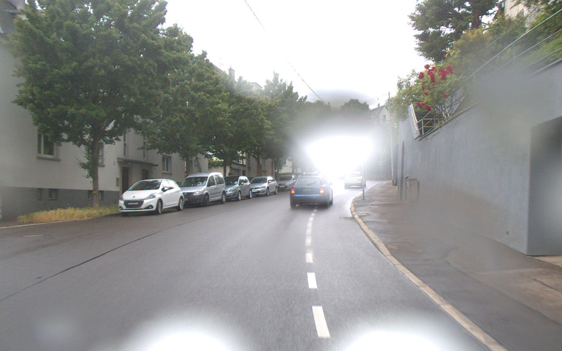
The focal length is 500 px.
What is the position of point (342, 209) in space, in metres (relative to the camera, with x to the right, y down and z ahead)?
(2.64, 1.38, 21.14)

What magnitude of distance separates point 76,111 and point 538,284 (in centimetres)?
1714

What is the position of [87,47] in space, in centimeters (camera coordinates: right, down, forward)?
(-738, -467, 1897)

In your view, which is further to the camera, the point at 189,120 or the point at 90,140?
the point at 189,120

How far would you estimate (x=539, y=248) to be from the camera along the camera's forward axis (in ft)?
28.7

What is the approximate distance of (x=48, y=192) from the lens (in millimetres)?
23821

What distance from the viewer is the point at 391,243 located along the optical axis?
10.4 metres

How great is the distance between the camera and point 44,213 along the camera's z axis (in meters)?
19.7

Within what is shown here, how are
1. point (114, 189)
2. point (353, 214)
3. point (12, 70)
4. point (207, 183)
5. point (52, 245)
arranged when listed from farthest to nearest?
point (114, 189) > point (207, 183) > point (12, 70) > point (353, 214) > point (52, 245)

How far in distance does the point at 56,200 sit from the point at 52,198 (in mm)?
219

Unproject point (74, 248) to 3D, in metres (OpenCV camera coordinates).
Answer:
(-3.99, 1.35, 9.66)

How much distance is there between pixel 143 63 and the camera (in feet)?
65.6

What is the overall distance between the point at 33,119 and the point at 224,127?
47.8 ft

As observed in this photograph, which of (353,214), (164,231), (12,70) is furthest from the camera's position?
(12,70)

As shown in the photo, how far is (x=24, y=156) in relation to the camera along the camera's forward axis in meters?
22.4

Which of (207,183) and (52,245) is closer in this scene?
(52,245)

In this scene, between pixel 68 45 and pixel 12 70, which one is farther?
pixel 12 70

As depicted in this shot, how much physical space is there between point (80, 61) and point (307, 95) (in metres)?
44.9

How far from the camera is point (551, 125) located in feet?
29.0

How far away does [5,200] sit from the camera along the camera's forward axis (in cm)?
2118

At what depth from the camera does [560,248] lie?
28.7 feet

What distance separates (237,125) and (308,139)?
20.2 metres

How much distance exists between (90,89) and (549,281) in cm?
2092
